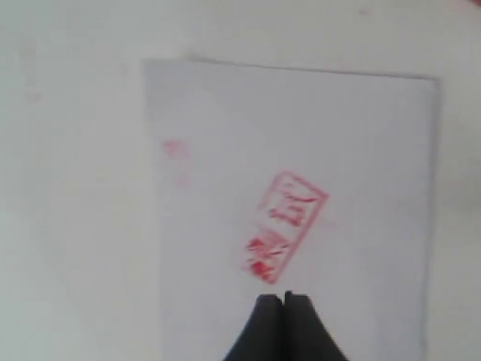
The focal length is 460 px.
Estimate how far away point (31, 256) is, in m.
0.148
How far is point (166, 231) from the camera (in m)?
0.158
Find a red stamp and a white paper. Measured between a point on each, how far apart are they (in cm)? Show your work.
Red stamp: at (292, 202), depth ≈ 16.8 cm
White paper: at (234, 126), depth ≈ 15.8 cm
Difference in the image plane ≈ 3.3 cm
Depth difference = 16.8 - 15.8 = 1.0 cm
Straight-line distance = √(difference in the image plane² + depth difference²) = √(3.3² + 1.0²) = 3.4 cm
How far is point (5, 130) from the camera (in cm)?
14.1
